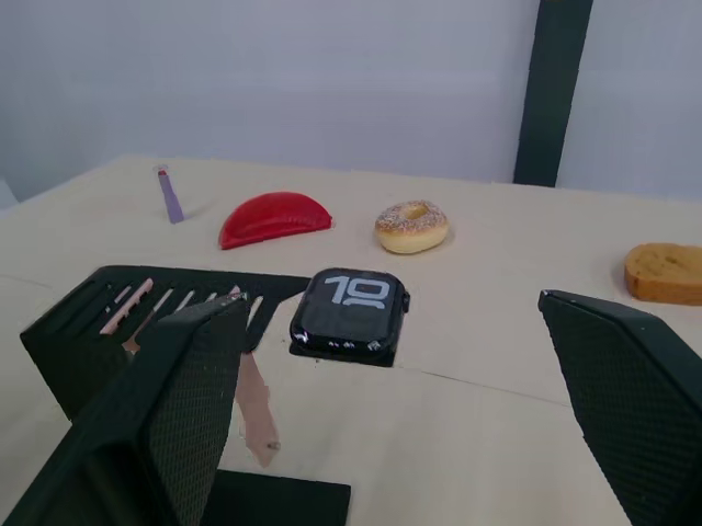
(1) which one is more distant the stand located at (122,319) or point (568,366)
Solution: stand located at (122,319)
(2) What depth does the camera see point (595,163) at, in inches?
Solution: 30.1
(3) what depth is point (502,110) at
Give it in inches.
Solution: 31.1
(4) What's the camera depth reading for point (585,21), in inches?
Solution: 25.6
(5) From the camera, how far is point (183,359), in inches?
Solution: 2.7
(6) I'd like the distance from the camera to point (608,52). Give it in inches.
Solution: 26.6
(7) At what distance from the camera does point (48,312) appear, in inches?
Solution: 6.5
(8) Estimate the true distance between point (502,110) and the stand located at (122,319). Give it in inches.
Solution: 30.8
